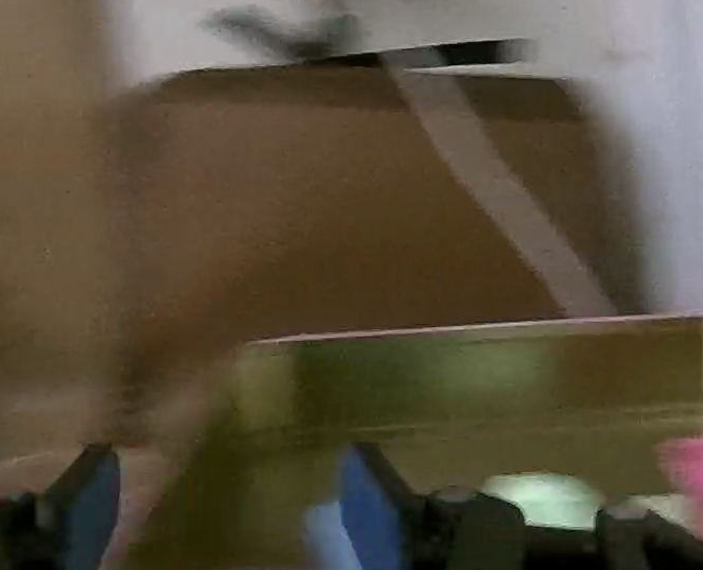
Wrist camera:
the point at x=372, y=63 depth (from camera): 54 centimetres
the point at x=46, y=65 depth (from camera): 51 centimetres
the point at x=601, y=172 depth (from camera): 54 centimetres
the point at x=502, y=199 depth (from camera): 53 centimetres
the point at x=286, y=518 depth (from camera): 37 centimetres
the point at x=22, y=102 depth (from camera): 51 centimetres
